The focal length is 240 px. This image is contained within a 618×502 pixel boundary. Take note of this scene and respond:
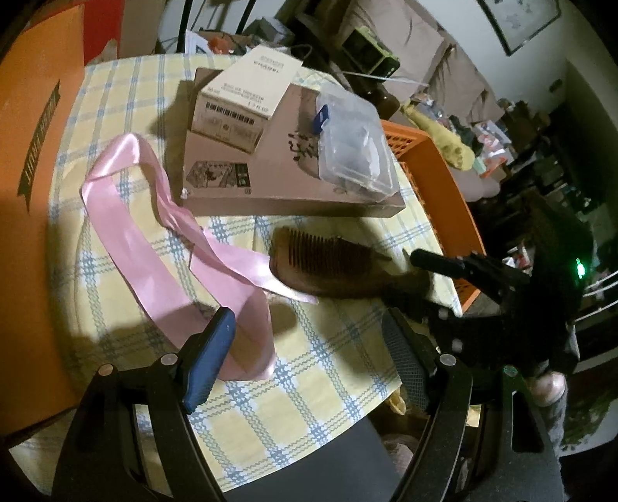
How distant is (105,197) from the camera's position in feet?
0.36

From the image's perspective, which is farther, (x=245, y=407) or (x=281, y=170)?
(x=281, y=170)

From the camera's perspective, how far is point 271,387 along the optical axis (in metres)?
0.12

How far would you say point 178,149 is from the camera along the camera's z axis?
147mm

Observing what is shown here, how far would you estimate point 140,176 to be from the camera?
126 millimetres

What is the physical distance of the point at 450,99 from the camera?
997mm

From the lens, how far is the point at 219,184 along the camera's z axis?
129 mm

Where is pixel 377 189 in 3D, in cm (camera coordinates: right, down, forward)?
(5.2, -4.7, 17.4)

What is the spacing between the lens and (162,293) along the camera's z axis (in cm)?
11.3

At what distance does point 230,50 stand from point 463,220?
0.70m

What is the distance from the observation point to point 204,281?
0.417 ft

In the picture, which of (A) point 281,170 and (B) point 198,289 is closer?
(B) point 198,289

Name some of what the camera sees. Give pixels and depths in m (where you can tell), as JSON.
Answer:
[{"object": "orange box", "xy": [34, 192]}, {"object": "pink satin ribbon", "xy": [127, 239], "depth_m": 0.111}, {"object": "white carton", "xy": [240, 99], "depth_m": 0.117}, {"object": "clear plastic case", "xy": [353, 145]}, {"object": "brown wooden comb", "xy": [329, 266], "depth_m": 0.165}, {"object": "yellow checked tablecloth", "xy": [318, 371], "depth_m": 0.138}]

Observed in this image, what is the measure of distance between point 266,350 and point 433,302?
4.41 inches

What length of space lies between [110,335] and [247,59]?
21.0 centimetres

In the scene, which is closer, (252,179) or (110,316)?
(110,316)

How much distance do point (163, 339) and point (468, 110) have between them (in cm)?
183.2

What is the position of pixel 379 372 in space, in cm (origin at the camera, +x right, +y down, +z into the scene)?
(5.2, 9.0, 15.6)
